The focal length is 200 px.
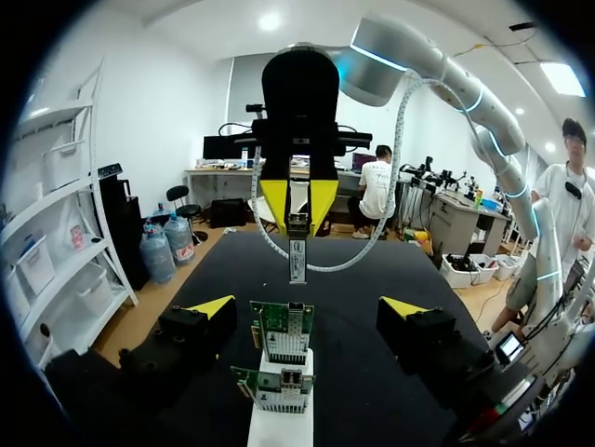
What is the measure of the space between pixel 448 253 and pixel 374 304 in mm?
1795

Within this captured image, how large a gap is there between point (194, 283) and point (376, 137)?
2.951 meters

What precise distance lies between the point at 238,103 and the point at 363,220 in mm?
2557

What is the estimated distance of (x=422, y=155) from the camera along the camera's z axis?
2.525m

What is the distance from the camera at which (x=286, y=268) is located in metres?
0.481

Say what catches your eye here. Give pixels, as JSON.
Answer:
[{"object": "optical module", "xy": [296, 262]}]

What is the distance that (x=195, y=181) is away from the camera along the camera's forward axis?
8.221 ft

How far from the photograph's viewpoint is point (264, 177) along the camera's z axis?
0.566ft

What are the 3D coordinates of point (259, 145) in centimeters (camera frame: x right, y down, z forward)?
(-4.7, -8.2, 18.1)

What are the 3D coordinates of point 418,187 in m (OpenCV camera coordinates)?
(1.361, -0.486, 2.058)

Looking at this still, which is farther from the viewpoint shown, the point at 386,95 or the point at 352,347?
the point at 352,347

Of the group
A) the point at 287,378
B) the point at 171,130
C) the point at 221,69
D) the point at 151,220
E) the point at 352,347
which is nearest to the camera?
the point at 287,378

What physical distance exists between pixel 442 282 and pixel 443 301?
0.271 ft

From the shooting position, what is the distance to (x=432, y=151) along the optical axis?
244.8cm

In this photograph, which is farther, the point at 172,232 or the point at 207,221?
the point at 207,221

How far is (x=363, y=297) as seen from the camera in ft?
1.297

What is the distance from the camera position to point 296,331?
194mm

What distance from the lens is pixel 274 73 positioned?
0.129 m
